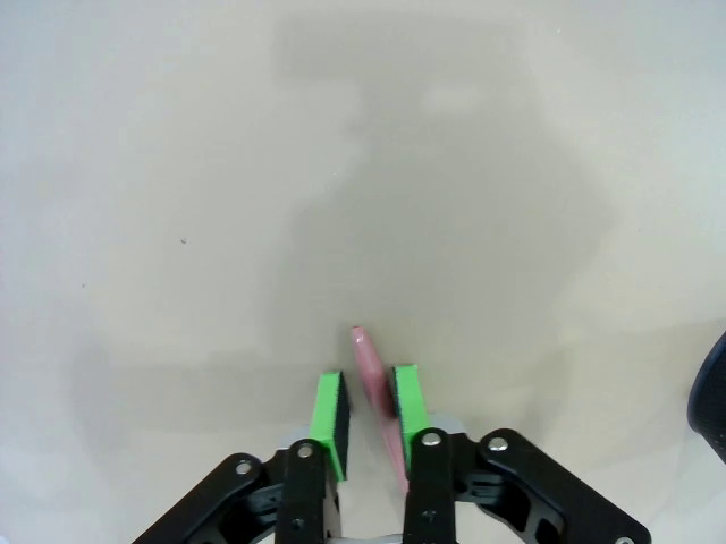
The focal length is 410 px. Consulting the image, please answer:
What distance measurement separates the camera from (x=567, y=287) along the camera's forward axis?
0.464 ft

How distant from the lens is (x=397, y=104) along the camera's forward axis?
122 mm

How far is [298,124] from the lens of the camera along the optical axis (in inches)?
4.92

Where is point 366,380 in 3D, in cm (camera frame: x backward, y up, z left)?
(-15.4, -3.8, 0.0)

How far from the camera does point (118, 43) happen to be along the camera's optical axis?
0.113 metres

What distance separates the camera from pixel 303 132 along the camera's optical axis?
0.126m

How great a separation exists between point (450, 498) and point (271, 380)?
97 mm

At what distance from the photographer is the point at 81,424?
0.586 ft

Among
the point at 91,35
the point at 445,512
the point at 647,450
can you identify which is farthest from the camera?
the point at 647,450

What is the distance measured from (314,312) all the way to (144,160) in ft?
0.278

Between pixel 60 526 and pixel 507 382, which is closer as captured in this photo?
pixel 507 382

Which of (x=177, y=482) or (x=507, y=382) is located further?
(x=177, y=482)

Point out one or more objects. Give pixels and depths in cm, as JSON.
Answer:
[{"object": "reddish-brown pencil", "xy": [365, 357], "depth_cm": 15.2}]

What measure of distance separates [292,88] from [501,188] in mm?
76

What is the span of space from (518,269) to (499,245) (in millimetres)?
12

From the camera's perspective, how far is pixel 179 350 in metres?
0.157

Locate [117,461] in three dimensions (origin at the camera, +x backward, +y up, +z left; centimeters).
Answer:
(-18.7, -10.2, 14.0)

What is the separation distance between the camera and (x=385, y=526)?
193 mm
